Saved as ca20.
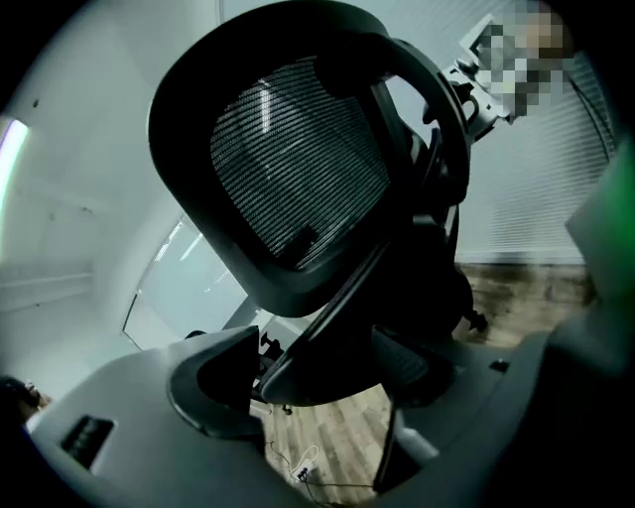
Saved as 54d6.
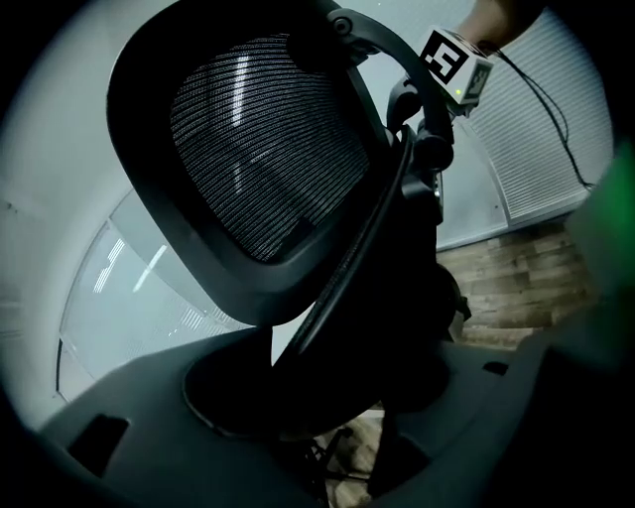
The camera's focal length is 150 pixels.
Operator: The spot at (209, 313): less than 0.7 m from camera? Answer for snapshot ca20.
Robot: No
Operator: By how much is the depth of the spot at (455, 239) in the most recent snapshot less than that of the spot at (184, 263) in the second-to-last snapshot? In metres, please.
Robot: 0.68
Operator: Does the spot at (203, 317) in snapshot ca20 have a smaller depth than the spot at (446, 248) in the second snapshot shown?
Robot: No
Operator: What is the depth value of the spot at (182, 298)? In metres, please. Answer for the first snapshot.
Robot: 1.57
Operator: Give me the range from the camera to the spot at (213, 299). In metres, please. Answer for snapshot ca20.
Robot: 1.70
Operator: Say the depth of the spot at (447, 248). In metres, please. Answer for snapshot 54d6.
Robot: 0.99
